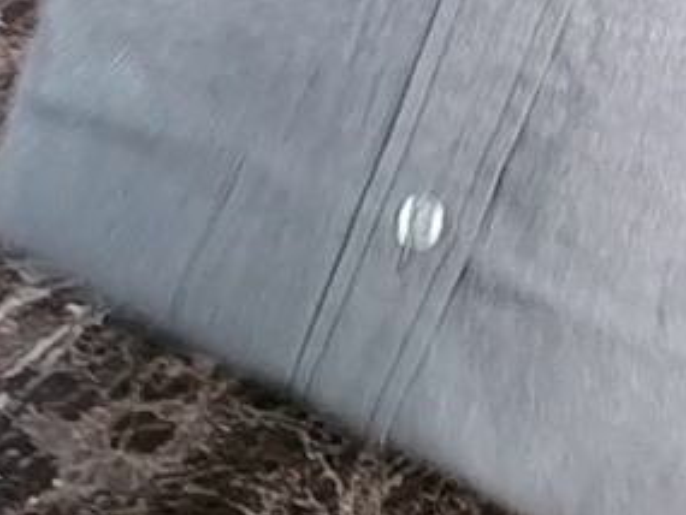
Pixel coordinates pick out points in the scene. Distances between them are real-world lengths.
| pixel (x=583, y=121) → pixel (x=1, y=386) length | 0.19 metres. |
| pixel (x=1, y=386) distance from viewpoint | 0.24 metres. |
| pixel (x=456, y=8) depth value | 0.19 metres. |
